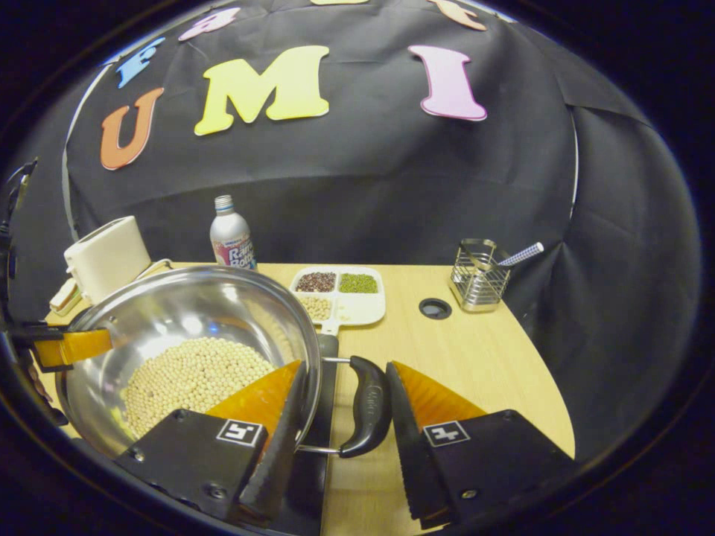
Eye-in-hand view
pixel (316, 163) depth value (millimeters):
517
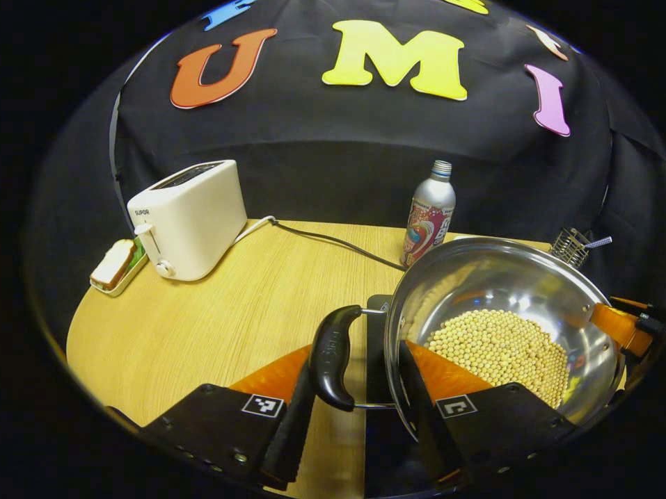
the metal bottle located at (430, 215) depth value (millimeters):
245
